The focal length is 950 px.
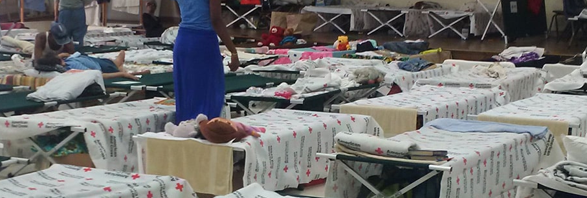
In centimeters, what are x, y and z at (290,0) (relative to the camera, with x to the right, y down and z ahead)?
(-4, -169, 1630)

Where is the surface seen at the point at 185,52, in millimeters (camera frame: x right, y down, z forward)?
(-615, -265, 5384)

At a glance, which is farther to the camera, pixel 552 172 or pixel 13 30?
pixel 13 30

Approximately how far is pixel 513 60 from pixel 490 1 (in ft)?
18.9

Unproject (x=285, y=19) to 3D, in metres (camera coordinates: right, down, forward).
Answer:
(-0.13, -1.24, 14.96)

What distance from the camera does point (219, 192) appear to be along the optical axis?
177 inches

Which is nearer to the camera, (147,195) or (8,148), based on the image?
(147,195)

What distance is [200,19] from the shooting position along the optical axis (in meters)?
5.36

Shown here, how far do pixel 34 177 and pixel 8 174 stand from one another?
87cm

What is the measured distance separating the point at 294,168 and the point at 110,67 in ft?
10.4

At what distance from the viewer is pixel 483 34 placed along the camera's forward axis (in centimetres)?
1400

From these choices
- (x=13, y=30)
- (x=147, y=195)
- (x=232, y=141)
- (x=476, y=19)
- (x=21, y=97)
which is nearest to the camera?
(x=147, y=195)

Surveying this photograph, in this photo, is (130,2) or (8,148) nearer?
(8,148)

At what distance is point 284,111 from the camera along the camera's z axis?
5.49m

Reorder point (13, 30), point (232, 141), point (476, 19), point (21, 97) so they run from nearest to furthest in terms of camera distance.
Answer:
1. point (232, 141)
2. point (21, 97)
3. point (13, 30)
4. point (476, 19)

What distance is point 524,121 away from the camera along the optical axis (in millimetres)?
5438

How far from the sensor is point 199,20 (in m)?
5.36

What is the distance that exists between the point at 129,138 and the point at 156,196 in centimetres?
148

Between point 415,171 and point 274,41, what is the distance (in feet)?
23.8

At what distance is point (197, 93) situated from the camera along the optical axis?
17.7 ft

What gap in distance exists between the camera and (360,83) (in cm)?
699

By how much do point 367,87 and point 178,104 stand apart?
1.95 m

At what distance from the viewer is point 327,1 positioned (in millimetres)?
15815
